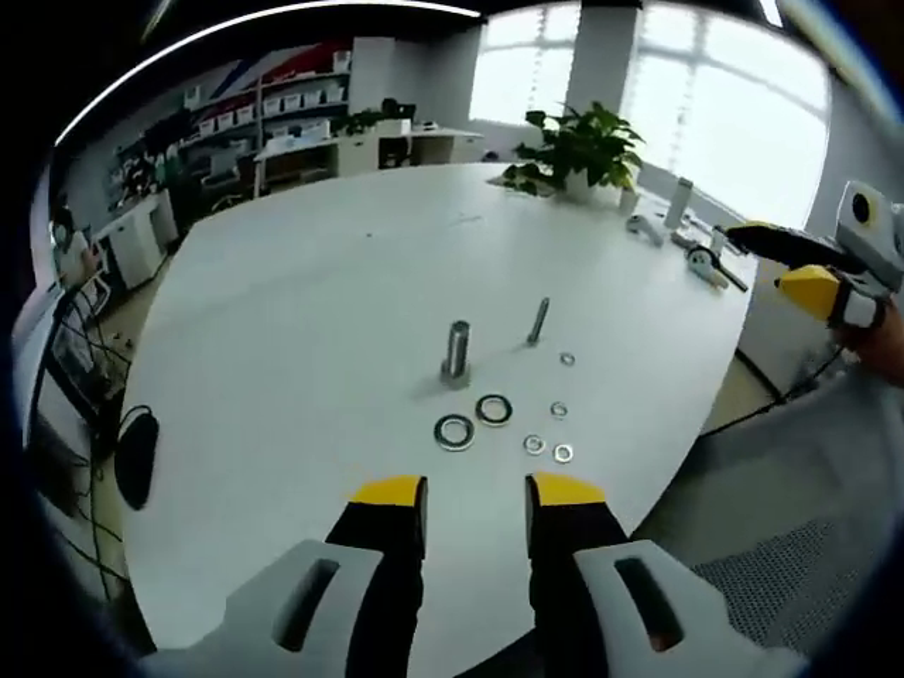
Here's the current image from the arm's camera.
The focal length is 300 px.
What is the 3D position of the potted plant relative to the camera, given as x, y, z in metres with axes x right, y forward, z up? (0.314, 0.718, 0.618)
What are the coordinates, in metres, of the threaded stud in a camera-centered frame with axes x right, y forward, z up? (-0.015, 0.265, -0.006)
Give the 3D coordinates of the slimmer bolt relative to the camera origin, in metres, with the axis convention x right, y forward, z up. (0.074, 0.325, 0.027)
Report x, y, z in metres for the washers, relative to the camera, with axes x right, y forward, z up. (-0.017, 0.256, -0.077)
